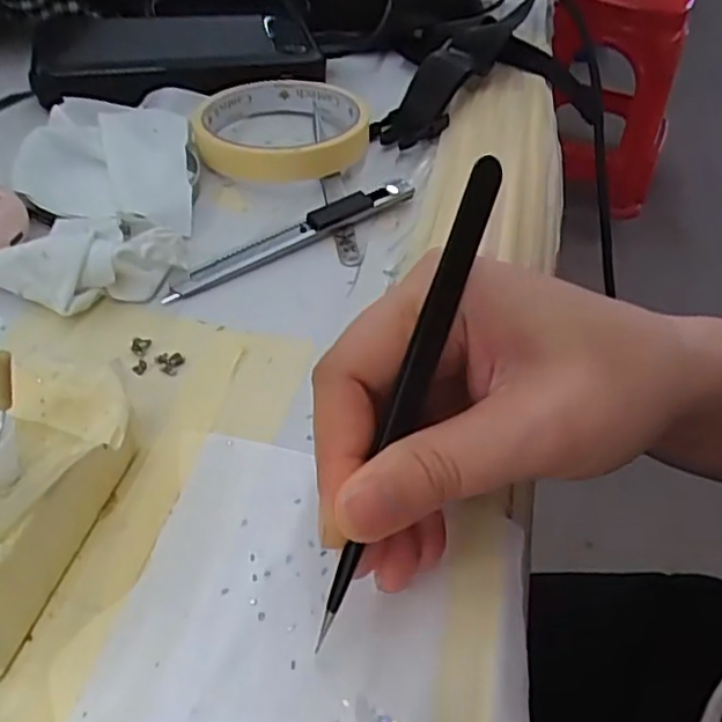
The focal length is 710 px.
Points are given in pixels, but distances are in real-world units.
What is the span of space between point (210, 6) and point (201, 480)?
0.350 meters

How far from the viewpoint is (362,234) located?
32.1cm

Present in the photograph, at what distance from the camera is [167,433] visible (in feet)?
0.771

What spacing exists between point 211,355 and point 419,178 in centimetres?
15.8

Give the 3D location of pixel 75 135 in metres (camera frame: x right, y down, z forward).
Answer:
(-0.138, -0.109, 0.342)

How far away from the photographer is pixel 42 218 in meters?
0.306

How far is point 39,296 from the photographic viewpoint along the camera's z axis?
0.876ft

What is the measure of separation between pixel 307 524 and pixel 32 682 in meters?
0.082

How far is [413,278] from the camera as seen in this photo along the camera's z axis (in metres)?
0.188

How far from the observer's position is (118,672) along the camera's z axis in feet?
0.594

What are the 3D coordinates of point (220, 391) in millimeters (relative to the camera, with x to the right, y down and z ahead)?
(-50, 11, 253)

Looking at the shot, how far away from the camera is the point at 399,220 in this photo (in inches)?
13.02

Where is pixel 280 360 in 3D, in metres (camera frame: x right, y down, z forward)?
(-0.030, 0.000, 0.264)

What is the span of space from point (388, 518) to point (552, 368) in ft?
0.189

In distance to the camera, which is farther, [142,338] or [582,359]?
[142,338]

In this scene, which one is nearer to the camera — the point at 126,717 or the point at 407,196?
the point at 126,717

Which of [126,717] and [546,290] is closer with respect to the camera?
[126,717]

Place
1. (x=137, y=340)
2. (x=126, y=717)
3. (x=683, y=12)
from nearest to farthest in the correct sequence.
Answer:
(x=126, y=717) < (x=137, y=340) < (x=683, y=12)

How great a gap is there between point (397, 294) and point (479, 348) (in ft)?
0.087

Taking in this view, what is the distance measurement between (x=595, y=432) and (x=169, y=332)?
16.2 cm

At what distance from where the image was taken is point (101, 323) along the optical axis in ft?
0.886

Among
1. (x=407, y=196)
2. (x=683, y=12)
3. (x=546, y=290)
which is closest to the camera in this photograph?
(x=546, y=290)

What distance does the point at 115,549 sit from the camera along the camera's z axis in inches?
8.05
